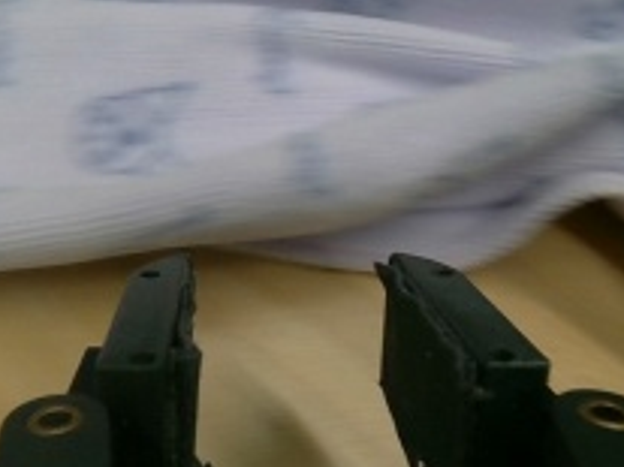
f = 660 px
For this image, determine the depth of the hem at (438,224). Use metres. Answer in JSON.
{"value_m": 0.160}
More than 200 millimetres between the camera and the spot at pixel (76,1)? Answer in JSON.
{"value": false}
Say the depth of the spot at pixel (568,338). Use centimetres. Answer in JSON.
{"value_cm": 16.0}
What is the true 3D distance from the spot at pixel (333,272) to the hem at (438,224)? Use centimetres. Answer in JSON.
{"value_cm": 2.9}
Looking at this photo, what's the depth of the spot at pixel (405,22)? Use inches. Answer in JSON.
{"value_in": 7.4}
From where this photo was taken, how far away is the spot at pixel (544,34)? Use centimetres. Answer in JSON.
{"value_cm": 19.6}
